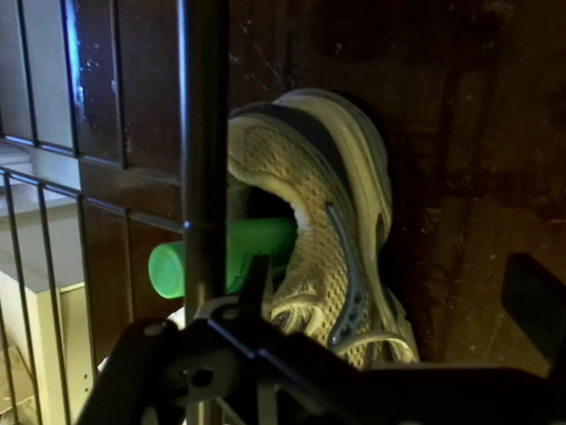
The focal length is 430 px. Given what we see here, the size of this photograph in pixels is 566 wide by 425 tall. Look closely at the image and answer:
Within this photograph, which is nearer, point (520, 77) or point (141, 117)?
point (520, 77)

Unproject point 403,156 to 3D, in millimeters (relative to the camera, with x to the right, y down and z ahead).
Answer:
(72, -34, 254)

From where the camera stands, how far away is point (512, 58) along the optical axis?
0.690 ft

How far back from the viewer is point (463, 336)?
25.3 cm

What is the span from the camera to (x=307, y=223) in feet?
0.70

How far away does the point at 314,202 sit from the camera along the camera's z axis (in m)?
0.21

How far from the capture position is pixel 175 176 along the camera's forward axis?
0.37 metres

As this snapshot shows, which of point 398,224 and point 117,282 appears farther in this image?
point 117,282

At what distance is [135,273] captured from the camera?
0.43 m

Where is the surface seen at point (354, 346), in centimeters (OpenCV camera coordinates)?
(3.7, 7.0, 22.5)

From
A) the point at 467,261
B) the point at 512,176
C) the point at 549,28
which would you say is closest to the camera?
the point at 549,28

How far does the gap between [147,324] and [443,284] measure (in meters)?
0.20

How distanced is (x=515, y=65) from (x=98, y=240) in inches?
15.90

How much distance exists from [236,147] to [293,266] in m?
0.06

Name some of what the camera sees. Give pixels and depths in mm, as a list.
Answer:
- rack tube [204, 147]: 137 mm
- green cylinder [258, 242]: 215 mm
- matching sneaker [336, 236]: 214 mm

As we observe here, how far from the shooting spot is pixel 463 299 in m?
0.25

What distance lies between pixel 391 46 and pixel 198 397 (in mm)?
211

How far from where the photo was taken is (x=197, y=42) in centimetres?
12.6
